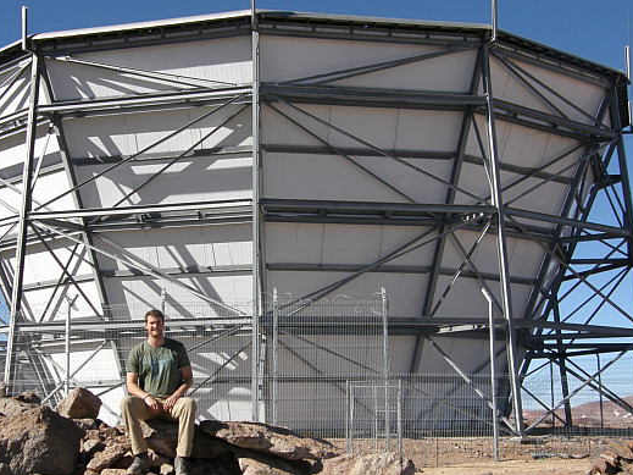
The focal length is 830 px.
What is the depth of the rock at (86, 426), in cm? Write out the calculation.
Opposite edges: (75, 424), (100, 424)
Actual size ≈ 26.1 cm
Apparent size = 100 − 75 = 25 px
Depth = focal length × actual size ÷ apparent size = 830 × 26.1 ÷ 25 = 866.5 cm
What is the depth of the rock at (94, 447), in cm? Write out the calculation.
Opposite edges: (81, 446), (105, 446)
Actual size ≈ 23.7 cm
Apparent size = 105 − 81 = 24 px
Depth = focal length × actual size ÷ apparent size = 830 × 23.7 ÷ 24 = 819.6 cm
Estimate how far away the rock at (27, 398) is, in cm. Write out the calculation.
Opposite edges: (16, 396), (41, 402)
Actual size ≈ 28.7 cm
Apparent size = √((41 − 16)² + (402 − 396)²) = 26 px
Depth = focal length × actual size ÷ apparent size = 830 × 28.7 ÷ 26 = 916.2 cm
